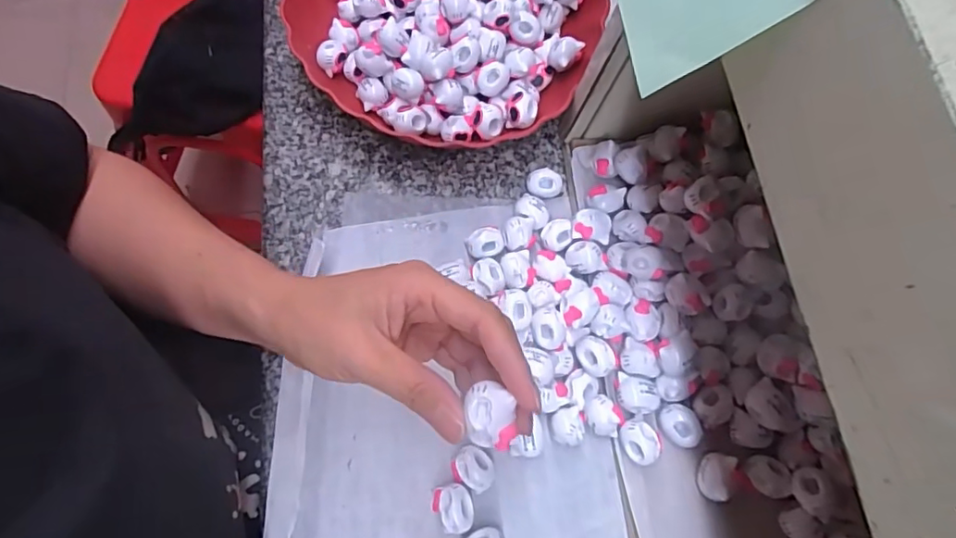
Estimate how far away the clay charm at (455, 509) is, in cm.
32.9
